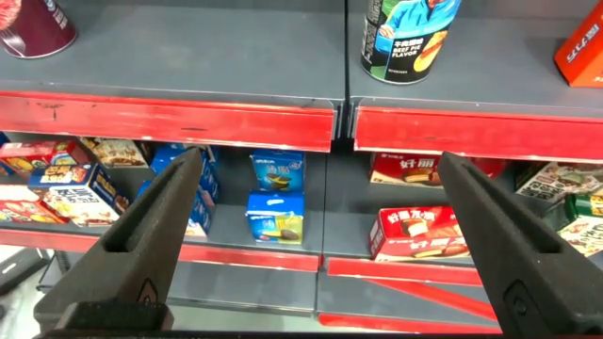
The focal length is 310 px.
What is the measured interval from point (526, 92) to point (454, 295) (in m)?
0.766

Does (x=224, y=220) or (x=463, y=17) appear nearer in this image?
(x=463, y=17)

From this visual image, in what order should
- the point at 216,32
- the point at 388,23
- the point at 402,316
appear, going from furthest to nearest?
the point at 402,316 → the point at 216,32 → the point at 388,23

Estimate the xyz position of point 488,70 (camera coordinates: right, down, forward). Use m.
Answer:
(0.185, -0.097, 0.299)

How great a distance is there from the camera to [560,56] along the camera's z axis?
0.291m

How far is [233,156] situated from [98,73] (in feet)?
1.521

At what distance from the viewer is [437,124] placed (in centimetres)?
28.6

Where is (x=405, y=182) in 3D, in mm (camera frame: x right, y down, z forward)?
(245, 31, 709)

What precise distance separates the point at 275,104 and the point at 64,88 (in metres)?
0.196

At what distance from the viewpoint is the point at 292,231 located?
1.923 ft

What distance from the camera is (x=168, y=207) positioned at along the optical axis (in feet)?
0.297

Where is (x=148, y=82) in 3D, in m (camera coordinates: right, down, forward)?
(-0.139, -0.080, 0.283)

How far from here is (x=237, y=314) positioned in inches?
39.46

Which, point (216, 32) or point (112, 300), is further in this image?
point (216, 32)

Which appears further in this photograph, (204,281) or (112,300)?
(204,281)

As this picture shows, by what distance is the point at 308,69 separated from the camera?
11.69 inches

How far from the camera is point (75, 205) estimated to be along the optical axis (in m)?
0.593

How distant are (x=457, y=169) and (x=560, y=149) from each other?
26.0 cm

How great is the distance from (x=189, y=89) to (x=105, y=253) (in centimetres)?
23.0

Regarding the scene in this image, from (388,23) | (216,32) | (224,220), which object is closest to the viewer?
(388,23)

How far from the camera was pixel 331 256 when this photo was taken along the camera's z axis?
0.627 meters

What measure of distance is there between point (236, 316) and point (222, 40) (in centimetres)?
93.1

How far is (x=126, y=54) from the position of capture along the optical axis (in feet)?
1.015
